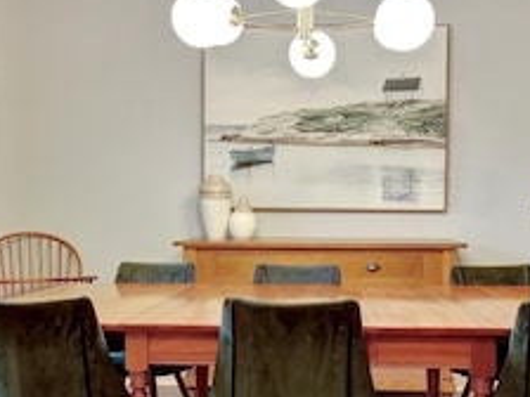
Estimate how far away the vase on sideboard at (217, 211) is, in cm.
397.9
